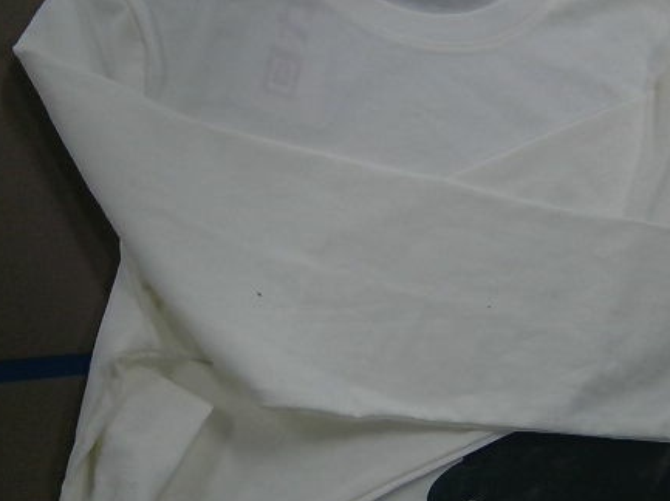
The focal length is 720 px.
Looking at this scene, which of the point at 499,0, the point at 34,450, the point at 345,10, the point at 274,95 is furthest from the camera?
the point at 499,0

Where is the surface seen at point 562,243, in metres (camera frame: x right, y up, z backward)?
(0.132, 0.004, -0.415)

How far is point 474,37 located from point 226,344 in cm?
24.6

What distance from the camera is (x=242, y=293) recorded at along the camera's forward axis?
0.360m

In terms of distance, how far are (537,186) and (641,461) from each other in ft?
0.542

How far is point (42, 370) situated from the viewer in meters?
0.326

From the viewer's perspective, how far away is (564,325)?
395mm

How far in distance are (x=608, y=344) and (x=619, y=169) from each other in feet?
0.383

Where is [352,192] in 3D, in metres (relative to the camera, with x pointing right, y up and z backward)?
(0.009, 0.032, -0.393)

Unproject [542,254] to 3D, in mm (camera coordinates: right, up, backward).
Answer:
(119, -2, -409)

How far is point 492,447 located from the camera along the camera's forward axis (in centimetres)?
36.4

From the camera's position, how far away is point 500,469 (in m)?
0.362

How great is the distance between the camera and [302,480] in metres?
0.335

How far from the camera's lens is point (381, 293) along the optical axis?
14.79 inches

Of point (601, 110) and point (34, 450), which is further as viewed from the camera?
point (601, 110)

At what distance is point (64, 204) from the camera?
0.353 metres

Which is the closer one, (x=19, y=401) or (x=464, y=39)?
(x=19, y=401)

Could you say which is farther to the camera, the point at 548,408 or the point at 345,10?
the point at 345,10

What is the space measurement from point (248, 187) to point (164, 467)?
0.146 metres

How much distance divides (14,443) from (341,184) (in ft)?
0.665

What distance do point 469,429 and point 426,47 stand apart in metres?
0.227

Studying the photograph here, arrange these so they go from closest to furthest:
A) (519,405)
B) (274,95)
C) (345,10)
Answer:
(519,405) → (274,95) → (345,10)

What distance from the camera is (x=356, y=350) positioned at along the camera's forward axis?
36.2 cm
